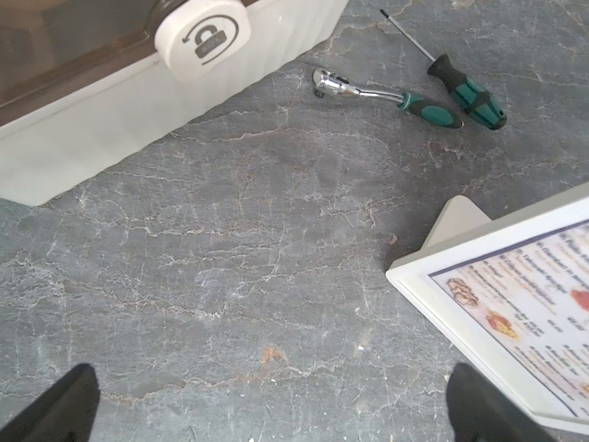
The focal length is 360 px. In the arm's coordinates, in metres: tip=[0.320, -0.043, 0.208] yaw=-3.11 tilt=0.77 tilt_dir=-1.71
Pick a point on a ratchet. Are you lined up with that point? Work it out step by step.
Ratchet: at (379, 94)
Going straight down, the gripper lands at: (229, 326)
Offset right in the picture ≈ 0.134 m
Offset up in the picture ≈ 0.190 m
Picture right, in the arm's axes = (cos(yaw), sin(yaw)) = (cos(-3.11), sin(-3.11)) = (-1.000, -0.032)
Picture up, in the arm's axes = (-sin(yaw), cos(yaw)) = (0.032, -1.000)
Move = offset right × picture right + offset up × picture up = 0.134 × (-1.000, -0.032) + 0.190 × (0.032, -1.000) = (-0.128, -0.194) m
Goal = tip + move = (0.320, -0.043) + (-0.128, -0.194) = (0.192, -0.237) m
Distance to move = √((-0.128)² + (-0.194)²) = 0.232 m
Lined up (within 0.02 m)? 0.232 ≥ 0.02, so no
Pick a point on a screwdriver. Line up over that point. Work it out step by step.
Screwdriver: at (463, 85)
Going straight down, the gripper lands at: (229, 326)
Offset right in the picture ≈ 0.220 m
Offset up in the picture ≈ 0.203 m
Picture right, in the arm's axes = (cos(yaw), sin(yaw)) = (cos(-3.11), sin(-3.11)) = (-1.000, -0.032)
Picture up, in the arm's axes = (-sin(yaw), cos(yaw)) = (0.032, -1.000)
Move = offset right × picture right + offset up × picture up = 0.220 × (-1.000, -0.032) + 0.203 × (0.032, -1.000) = (-0.214, -0.210) m
Goal = tip + move = (0.320, -0.043) + (-0.214, -0.210) = (0.106, -0.253) m
Distance to move = √((-0.214)² + (-0.210)²) = 0.300 m
Lined up before the move (within 0.02 m)? 0.300 ≥ 0.02, so no
